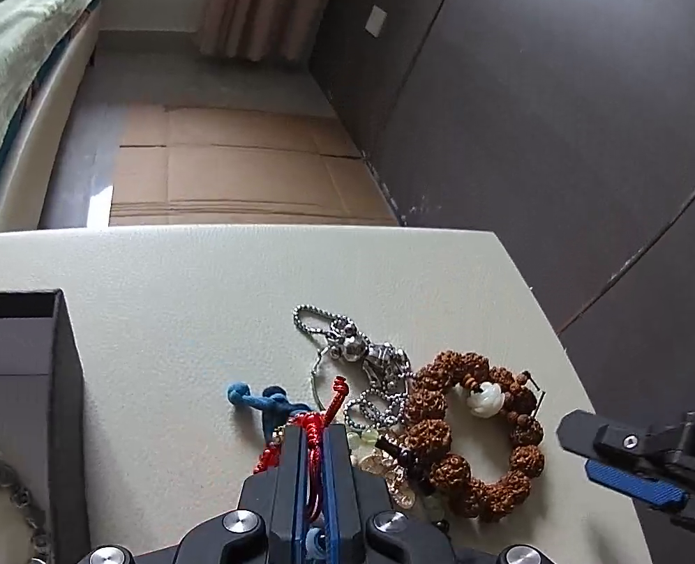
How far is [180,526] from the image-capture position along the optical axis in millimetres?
135

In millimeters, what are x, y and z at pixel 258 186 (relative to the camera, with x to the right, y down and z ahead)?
(-206, -228, 985)

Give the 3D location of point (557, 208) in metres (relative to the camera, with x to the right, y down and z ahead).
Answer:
(0.352, -0.128, 0.652)

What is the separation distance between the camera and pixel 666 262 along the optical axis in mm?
479

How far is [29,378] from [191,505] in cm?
8.9

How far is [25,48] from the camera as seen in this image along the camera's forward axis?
405 millimetres

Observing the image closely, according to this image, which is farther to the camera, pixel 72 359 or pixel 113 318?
pixel 113 318

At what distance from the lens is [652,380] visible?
0.49m

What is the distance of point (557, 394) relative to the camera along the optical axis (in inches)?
9.75

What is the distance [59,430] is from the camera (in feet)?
0.33

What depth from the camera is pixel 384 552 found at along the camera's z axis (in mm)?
70

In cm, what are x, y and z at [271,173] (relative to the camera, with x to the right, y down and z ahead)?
(-18.4, -27.1, 103.6)

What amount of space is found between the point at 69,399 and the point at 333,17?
5.196 feet

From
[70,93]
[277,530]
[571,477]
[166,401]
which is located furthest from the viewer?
[70,93]

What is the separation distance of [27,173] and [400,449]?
25.29 inches

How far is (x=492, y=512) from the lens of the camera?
16.9 cm

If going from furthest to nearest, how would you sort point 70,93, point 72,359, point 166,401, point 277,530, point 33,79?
point 70,93, point 33,79, point 166,401, point 72,359, point 277,530

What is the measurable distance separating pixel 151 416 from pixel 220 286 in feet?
0.26

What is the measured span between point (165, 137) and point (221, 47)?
0.55 metres

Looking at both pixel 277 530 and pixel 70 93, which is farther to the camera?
pixel 70 93

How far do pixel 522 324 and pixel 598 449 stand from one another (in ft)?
0.46

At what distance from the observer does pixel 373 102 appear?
1164 mm
